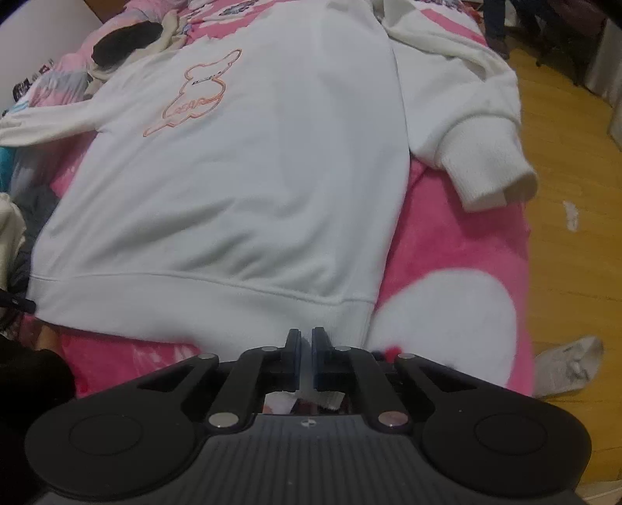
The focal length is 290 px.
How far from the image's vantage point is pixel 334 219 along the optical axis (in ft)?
0.532

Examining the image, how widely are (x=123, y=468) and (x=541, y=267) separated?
804 millimetres

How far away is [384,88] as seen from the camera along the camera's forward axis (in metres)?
0.201

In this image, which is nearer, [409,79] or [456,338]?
[456,338]

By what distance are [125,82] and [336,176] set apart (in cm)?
53.7

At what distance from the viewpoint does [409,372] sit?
7.6 centimetres

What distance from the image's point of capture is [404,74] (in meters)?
0.205

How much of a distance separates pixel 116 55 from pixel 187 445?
827mm

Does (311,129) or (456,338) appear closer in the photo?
(456,338)

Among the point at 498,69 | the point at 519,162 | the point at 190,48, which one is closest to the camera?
the point at 519,162

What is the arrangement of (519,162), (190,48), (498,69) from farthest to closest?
(190,48)
(498,69)
(519,162)

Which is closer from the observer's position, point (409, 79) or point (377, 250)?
point (377, 250)

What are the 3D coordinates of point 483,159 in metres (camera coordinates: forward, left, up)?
(0.148, -0.107, 0.067)

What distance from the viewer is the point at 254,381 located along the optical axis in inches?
2.87

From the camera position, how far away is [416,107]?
0.614 ft

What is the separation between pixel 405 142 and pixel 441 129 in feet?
0.094

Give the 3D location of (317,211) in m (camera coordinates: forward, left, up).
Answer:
(0.167, -0.004, 0.032)

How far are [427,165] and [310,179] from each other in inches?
3.17

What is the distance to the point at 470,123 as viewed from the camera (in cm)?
15.7

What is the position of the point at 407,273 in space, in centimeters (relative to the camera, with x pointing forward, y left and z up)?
(16.5, -5.8, -0.3)

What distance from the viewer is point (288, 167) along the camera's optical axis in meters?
0.179

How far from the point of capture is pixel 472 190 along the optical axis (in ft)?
0.494

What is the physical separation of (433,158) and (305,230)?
100 mm
